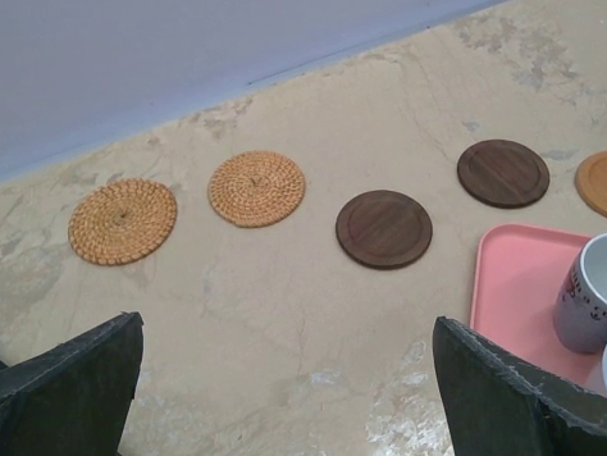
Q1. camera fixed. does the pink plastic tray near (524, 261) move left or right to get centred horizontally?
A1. Left.

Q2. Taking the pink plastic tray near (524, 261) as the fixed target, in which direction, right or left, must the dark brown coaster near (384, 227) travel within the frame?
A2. Right.

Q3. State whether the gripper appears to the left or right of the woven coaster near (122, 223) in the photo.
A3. Right.

